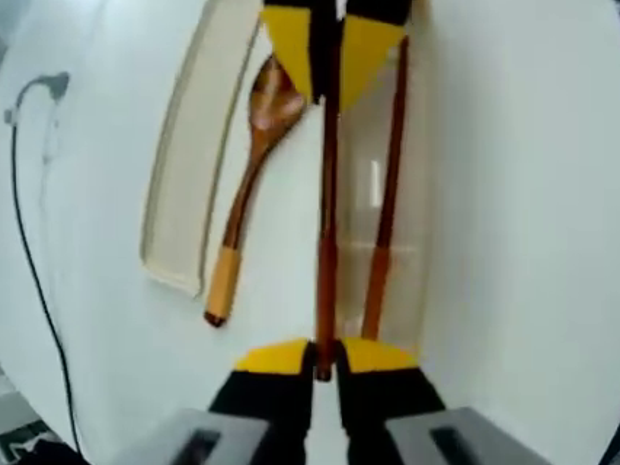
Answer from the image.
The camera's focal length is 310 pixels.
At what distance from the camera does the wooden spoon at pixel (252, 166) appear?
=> From the viewpoint of this photo, the wooden spoon at pixel (252, 166) is 0.18 metres away.
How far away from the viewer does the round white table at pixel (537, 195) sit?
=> The round white table at pixel (537, 195) appears at a camera distance of 0.14 metres.
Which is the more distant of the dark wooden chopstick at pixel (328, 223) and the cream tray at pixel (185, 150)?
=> Of the dark wooden chopstick at pixel (328, 223) and the cream tray at pixel (185, 150), the one sitting further away is the cream tray.
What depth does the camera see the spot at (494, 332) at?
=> The spot at (494, 332) has a depth from the camera of 0.15 metres.
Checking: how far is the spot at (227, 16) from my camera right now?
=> The camera sees the spot at (227, 16) at a depth of 0.19 metres.
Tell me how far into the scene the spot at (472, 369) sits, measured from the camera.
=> The estimated depth of the spot at (472, 369) from the camera is 0.15 metres.
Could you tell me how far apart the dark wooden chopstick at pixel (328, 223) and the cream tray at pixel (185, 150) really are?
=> Measured in 3D, the distance from the dark wooden chopstick at pixel (328, 223) to the cream tray at pixel (185, 150) is 0.13 metres.
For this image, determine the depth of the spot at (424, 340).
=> The spot at (424, 340) is at a depth of 0.16 metres.
